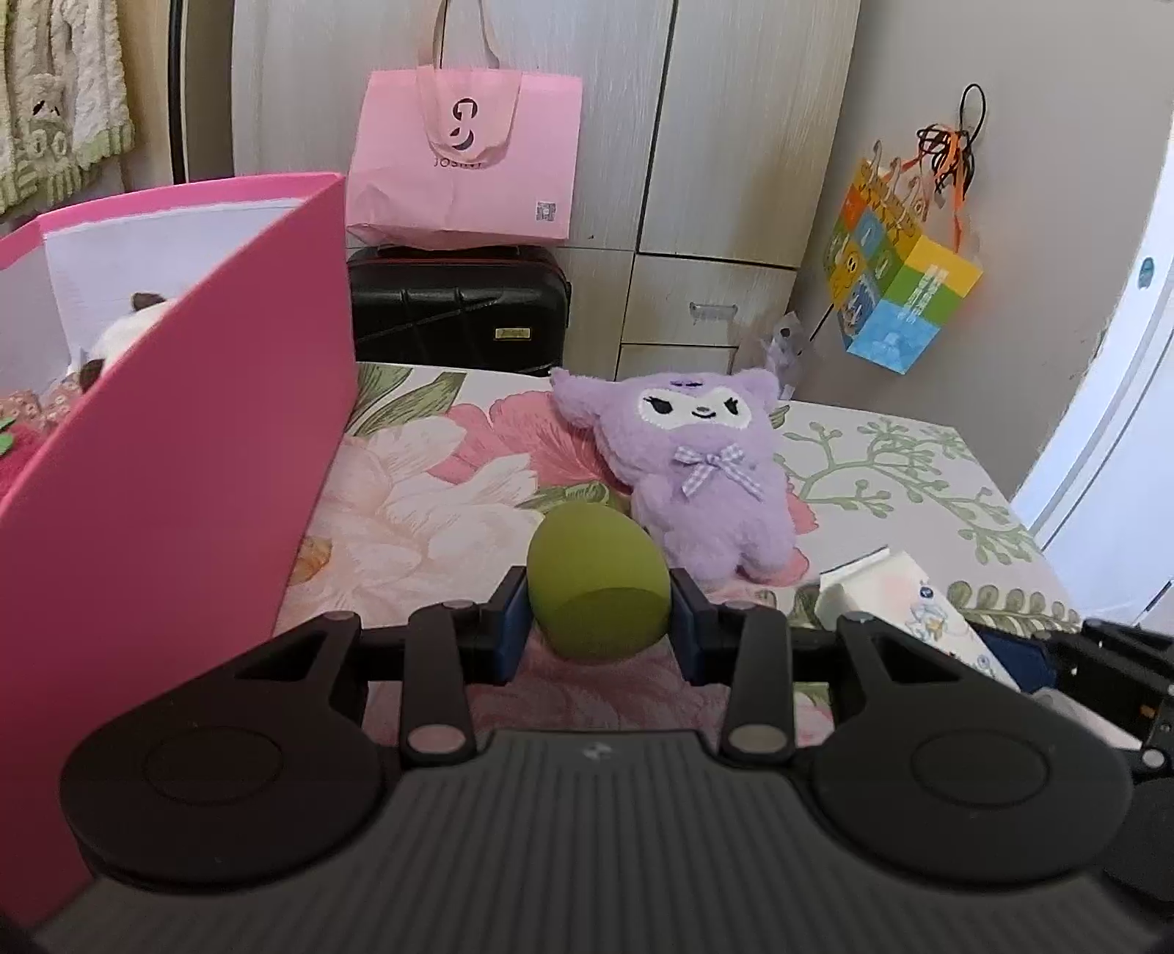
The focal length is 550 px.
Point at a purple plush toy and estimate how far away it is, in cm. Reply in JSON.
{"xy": [695, 469], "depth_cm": 19.6}
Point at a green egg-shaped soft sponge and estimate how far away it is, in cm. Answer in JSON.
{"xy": [595, 584], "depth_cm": 12.7}
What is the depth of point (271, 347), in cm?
14.3
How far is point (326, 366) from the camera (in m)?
0.198
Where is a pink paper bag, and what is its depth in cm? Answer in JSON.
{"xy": [463, 169], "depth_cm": 65.8}
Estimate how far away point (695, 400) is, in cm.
22.3
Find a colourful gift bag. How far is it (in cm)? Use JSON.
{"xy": [894, 288], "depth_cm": 57.7}
